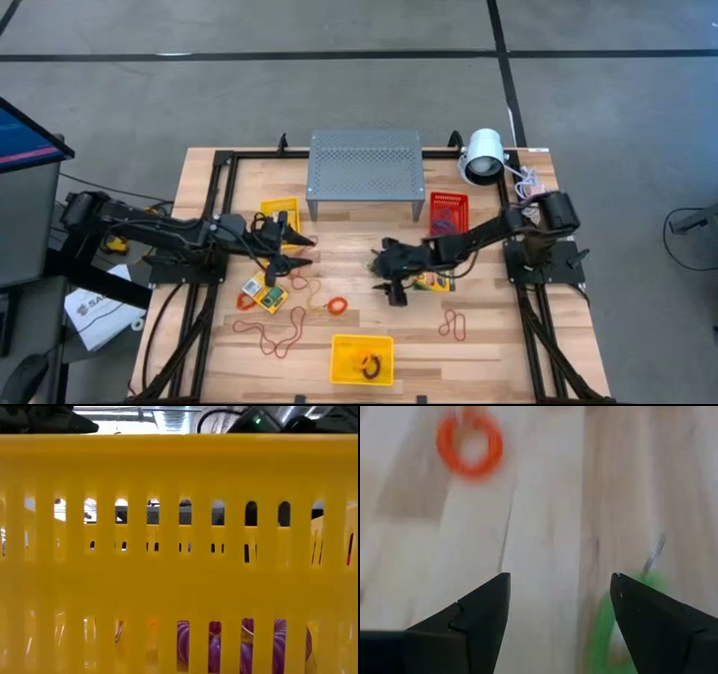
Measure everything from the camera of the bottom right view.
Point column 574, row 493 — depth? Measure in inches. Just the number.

6.1

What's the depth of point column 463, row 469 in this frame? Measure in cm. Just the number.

16.3

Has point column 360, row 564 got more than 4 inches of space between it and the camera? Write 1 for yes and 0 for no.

1

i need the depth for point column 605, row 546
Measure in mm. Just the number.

141

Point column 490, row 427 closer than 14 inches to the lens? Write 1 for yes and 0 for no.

1

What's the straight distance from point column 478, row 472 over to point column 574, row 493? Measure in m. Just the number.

0.065

